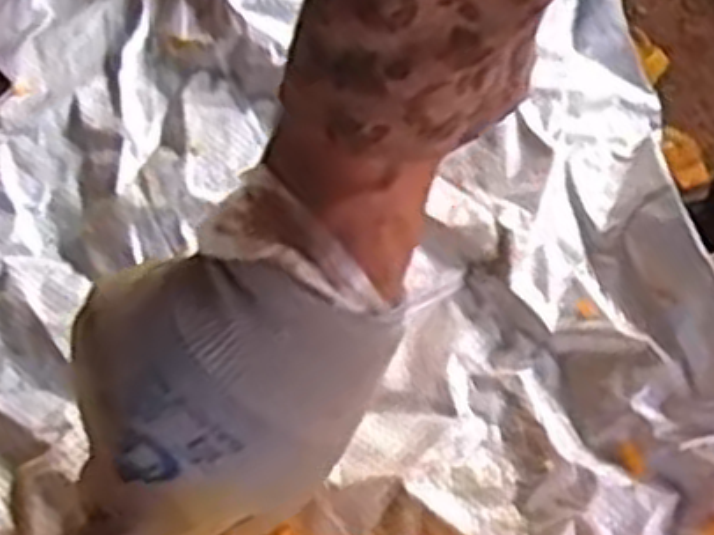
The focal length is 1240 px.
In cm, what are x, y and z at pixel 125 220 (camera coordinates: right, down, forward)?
(-10.5, -2.1, 56.8)

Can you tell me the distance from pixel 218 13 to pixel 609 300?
0.808ft

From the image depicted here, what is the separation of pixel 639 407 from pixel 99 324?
236 mm

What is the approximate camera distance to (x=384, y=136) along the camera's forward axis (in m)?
0.350

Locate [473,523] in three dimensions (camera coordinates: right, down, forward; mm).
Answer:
(46, 100, 486)

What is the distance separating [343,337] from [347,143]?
0.061 metres

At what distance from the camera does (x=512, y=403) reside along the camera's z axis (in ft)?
1.704

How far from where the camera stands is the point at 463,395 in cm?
52.3

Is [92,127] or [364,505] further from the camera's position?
[92,127]

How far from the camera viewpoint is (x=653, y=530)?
1.616 feet

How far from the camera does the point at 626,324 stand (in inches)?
20.84

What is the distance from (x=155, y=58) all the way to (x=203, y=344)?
29.3 cm

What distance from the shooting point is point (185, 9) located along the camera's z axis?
0.641 metres

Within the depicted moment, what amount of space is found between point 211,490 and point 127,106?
0.934 ft

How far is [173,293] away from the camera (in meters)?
0.380

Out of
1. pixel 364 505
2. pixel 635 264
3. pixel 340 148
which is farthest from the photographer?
pixel 635 264

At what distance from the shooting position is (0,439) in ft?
1.709

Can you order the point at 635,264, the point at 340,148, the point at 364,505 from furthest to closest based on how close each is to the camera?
the point at 635,264 → the point at 364,505 → the point at 340,148

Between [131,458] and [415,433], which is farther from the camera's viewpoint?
[415,433]

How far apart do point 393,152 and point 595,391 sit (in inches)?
8.32

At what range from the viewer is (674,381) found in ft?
1.677

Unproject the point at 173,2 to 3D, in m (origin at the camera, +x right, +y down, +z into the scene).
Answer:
(-0.095, -0.138, 0.646)
